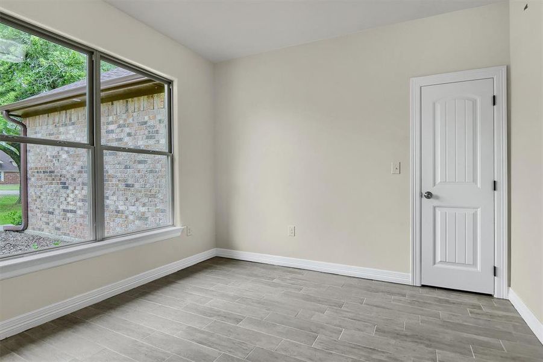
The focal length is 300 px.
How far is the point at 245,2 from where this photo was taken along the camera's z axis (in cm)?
274

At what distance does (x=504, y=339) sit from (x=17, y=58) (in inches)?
159

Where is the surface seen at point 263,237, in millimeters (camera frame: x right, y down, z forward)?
(-103, 740, 3881)

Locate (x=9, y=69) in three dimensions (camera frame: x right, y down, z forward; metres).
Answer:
(-1.92, -0.82, 2.16)

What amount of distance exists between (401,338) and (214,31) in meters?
3.37

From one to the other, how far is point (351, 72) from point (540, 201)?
2106mm

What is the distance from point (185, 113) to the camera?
12.1 ft

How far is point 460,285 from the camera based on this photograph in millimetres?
2840

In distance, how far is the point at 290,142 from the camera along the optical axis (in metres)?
3.67

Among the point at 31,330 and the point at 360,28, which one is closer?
the point at 31,330

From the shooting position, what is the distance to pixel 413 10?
286 centimetres

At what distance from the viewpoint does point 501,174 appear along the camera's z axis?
2674 mm

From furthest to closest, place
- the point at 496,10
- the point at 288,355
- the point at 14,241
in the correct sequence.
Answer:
1. the point at 496,10
2. the point at 14,241
3. the point at 288,355

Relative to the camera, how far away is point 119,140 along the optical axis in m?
2.98

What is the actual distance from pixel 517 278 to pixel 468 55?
6.74 feet

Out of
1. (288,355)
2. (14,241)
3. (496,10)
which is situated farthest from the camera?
(496,10)

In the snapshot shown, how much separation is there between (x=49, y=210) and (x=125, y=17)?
6.43 feet

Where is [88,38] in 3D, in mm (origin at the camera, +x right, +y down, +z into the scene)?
(-1608, -1255, 2602)

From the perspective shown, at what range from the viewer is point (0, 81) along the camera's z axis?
2.11 meters

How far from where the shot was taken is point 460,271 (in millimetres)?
2844

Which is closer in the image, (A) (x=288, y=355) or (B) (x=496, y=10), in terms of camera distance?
(A) (x=288, y=355)

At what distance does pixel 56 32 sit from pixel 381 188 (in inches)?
130

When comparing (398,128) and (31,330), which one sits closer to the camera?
(31,330)
